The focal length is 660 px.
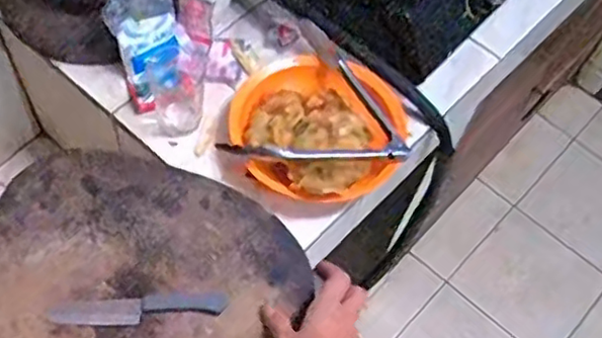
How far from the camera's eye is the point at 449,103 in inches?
42.09

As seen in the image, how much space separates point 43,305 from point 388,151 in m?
0.407

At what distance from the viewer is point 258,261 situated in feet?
2.237

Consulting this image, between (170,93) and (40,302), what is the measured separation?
1.034 ft

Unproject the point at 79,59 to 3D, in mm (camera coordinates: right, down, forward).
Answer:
(-295, -144, 887)

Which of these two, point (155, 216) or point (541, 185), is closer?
point (155, 216)

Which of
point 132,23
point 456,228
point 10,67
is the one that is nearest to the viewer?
point 132,23

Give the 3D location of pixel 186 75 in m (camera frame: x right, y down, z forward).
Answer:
(-0.145, -0.115, 0.844)

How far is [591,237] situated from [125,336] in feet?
4.391

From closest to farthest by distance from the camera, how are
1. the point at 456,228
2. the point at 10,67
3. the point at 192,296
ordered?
the point at 192,296 < the point at 10,67 < the point at 456,228

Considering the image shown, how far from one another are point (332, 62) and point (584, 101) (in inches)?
47.88

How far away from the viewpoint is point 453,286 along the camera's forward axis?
1588mm

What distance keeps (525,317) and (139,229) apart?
46.63 inches

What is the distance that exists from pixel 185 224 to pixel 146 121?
0.178m

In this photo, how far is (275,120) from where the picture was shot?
780 mm

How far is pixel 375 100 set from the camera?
829 millimetres

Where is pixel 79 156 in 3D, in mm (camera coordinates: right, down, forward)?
(-249, -13, 738)

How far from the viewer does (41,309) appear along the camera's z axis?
2.089ft

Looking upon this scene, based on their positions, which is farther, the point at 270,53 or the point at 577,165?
the point at 577,165

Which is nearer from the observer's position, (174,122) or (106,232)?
(106,232)

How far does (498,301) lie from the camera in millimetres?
1600

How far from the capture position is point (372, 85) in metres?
0.832

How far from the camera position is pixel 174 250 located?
68.6 cm
